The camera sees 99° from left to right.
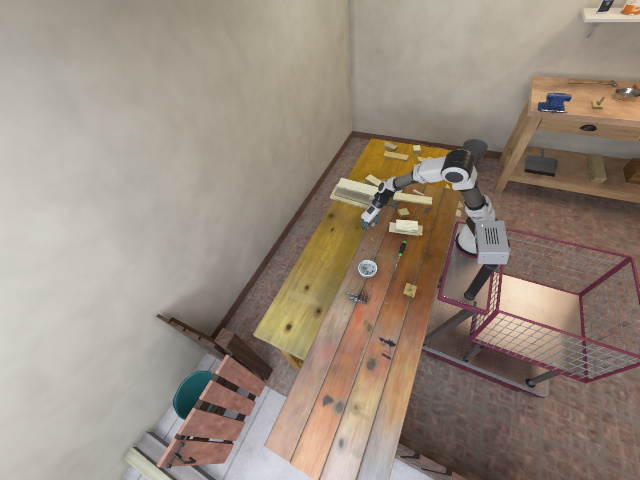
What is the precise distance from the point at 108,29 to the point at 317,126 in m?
1.924

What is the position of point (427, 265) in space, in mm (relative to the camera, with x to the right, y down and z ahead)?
(549, 130, 1400)

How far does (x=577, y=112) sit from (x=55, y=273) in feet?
10.859

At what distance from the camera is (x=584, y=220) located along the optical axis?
2487 mm

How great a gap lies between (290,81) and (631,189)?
3003 mm

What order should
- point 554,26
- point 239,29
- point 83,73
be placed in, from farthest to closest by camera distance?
point 554,26 → point 239,29 → point 83,73

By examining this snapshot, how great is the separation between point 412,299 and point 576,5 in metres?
2.623

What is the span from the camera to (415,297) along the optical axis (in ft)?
4.273

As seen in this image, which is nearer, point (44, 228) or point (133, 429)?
point (44, 228)

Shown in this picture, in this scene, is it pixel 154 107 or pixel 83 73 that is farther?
pixel 154 107

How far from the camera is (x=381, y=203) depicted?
1395 mm

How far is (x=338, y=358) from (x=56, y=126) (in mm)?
1390

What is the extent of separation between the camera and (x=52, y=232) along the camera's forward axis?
106.1cm

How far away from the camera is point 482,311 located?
1.245 m

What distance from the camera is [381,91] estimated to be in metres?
3.132

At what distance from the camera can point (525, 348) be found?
1.328m

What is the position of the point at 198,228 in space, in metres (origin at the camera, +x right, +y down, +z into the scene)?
(-0.764, -0.072, 1.722)

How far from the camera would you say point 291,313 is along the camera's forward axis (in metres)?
1.434

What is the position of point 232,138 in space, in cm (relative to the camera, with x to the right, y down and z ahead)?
(-56.6, -65.6, 177.1)

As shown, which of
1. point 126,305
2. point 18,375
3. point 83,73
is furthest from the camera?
point 126,305

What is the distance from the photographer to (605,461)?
1.513 m

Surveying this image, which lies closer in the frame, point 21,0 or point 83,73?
point 21,0

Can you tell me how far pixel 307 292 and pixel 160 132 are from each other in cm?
108.9
